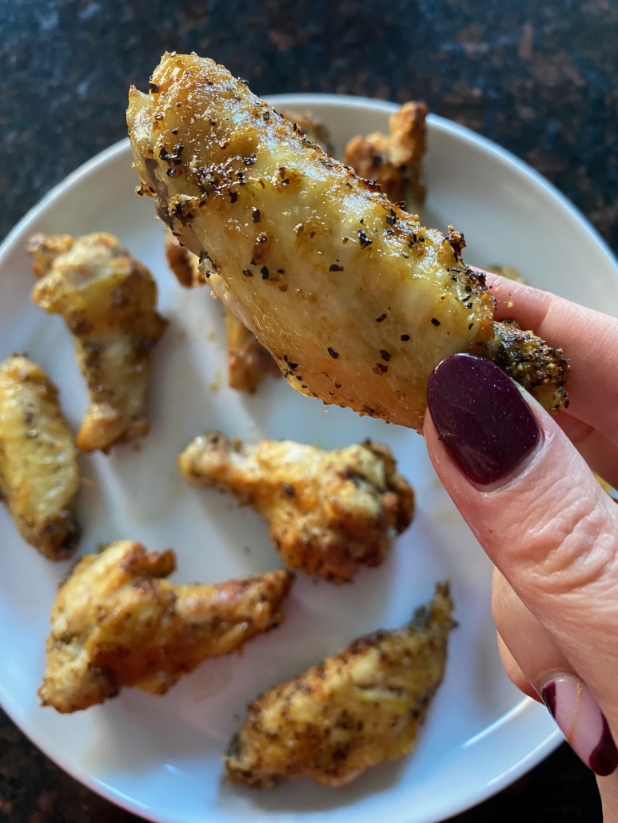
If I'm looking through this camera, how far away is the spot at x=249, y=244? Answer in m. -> 0.135 metres
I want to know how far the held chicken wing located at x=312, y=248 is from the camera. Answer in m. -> 0.133 metres
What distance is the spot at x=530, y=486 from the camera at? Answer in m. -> 0.136 metres
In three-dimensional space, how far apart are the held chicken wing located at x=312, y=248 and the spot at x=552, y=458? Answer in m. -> 0.048 metres
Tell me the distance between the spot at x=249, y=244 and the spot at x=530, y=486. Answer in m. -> 0.056 metres
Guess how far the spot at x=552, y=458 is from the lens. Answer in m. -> 0.136 metres
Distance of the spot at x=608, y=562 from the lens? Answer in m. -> 0.136 metres
